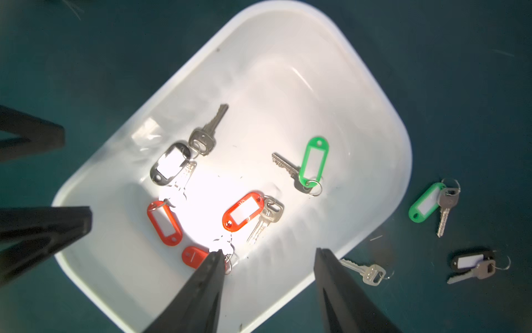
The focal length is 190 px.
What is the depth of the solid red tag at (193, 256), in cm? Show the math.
Physical size ≈ 2.1 cm
Edges: (188, 266), (198, 248)
Size in the image = √((198 - 188)² + (266 - 248)²) = 21 px
Distance = focal length · physical size / size in the image = 190 · 2.1 / 21 = 19.0 cm
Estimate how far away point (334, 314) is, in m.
0.077
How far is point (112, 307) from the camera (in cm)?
13.5
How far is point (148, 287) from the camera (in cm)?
16.2
